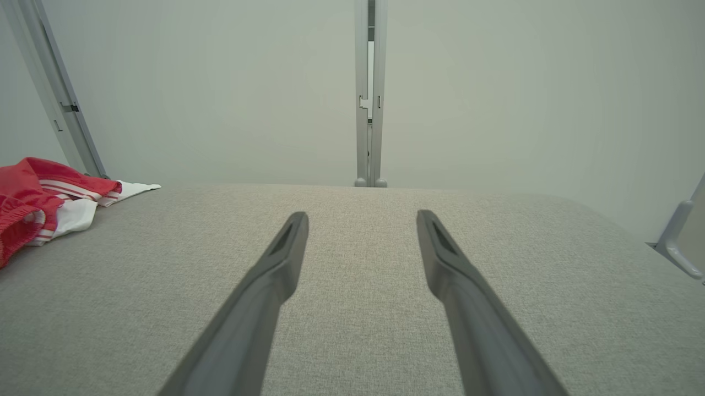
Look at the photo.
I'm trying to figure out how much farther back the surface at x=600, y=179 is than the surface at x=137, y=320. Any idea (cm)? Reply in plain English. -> The surface at x=600, y=179 sits 54.3 centimetres further back.
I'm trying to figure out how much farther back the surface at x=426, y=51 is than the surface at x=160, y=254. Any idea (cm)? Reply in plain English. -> The surface at x=426, y=51 sits 39.7 centimetres further back.
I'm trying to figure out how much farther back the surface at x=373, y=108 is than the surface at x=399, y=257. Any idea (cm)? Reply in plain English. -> The surface at x=373, y=108 sits 48.5 centimetres further back.
